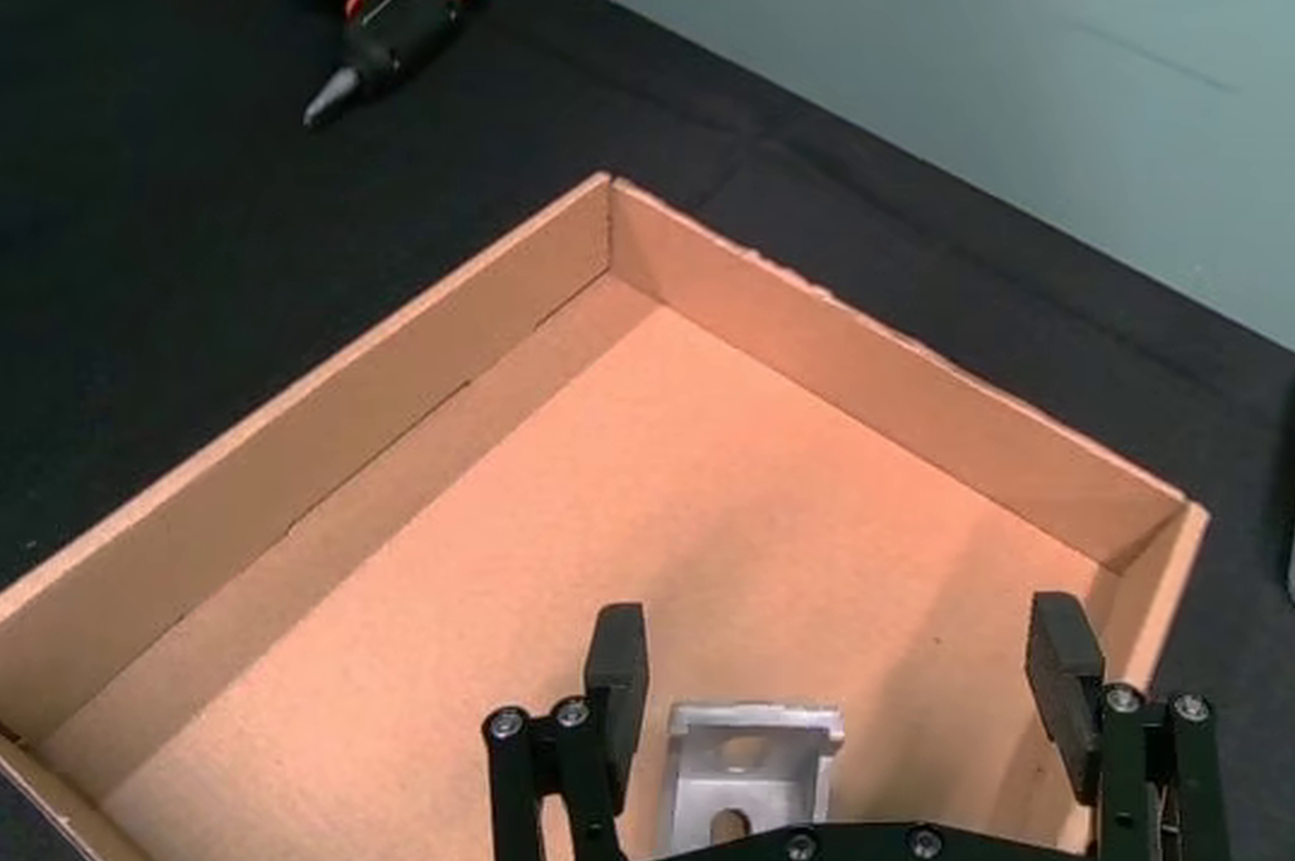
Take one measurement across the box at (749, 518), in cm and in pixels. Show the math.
True span ≈ 25.9 cm
Opposite edges: (49, 560), (1176, 493)
Span in the image = √((1176 - 49)² + (560 - 493)²) = 1129 px
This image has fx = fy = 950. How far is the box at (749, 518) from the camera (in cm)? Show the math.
Distance = focal length × true span / span in the image = 950 × 25.9 / 1129 = 21.8 cm
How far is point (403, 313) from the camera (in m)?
0.25
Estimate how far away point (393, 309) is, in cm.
30.2
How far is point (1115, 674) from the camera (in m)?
0.21
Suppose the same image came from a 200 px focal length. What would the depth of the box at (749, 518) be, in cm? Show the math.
Distance = focal length × true span / span in the image = 200 × 25.9 / 1129 = 4.6 cm
